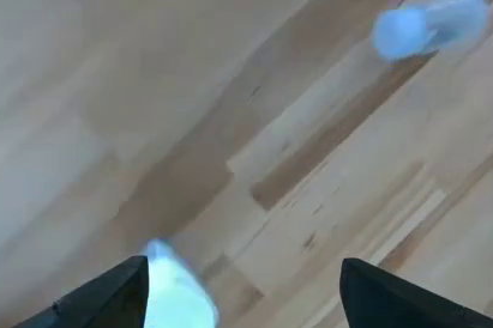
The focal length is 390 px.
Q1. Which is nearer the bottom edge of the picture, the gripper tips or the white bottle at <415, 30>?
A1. the gripper tips

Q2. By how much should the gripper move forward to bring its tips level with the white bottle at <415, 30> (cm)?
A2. ~17.4 centimetres

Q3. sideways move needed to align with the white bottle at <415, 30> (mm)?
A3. right 116 millimetres

